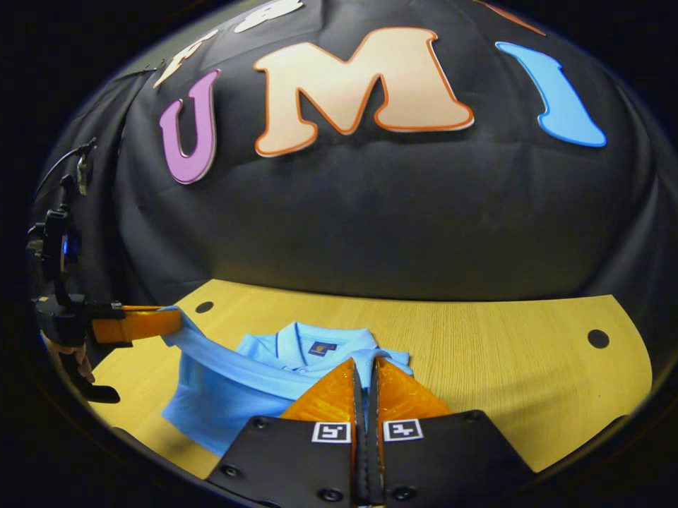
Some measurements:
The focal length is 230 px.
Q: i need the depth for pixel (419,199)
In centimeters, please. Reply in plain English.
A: The estimated depth of pixel (419,199) from the camera is 31.7 cm.
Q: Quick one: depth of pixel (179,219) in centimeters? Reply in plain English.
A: The photo places pixel (179,219) at a depth of 45.5 cm.
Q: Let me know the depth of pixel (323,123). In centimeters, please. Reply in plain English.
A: Along the camera's viewing axis, pixel (323,123) is 30.5 cm out.
